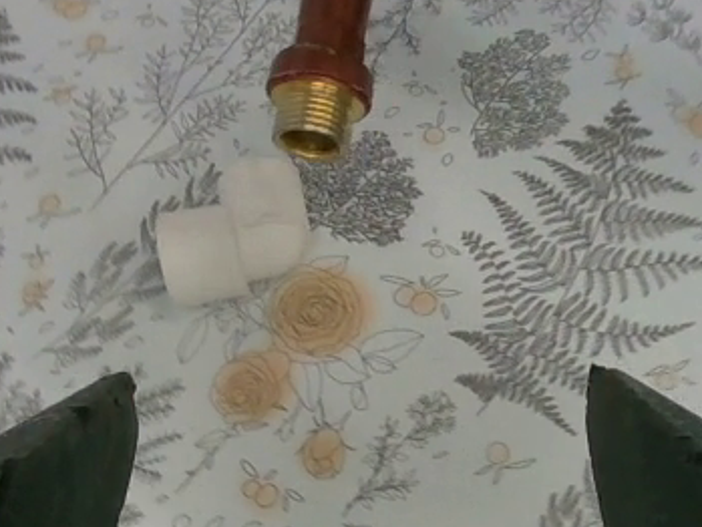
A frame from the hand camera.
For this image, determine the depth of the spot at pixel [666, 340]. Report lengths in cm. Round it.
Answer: About 31 cm from the camera.
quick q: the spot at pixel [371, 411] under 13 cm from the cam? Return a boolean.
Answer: False
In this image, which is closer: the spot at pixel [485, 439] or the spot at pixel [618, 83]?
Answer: The spot at pixel [485, 439], by the look of it.
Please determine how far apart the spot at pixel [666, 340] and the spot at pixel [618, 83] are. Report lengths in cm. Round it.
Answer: Roughly 13 cm.
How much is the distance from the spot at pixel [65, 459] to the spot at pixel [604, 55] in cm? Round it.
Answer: Around 33 cm, point to point.
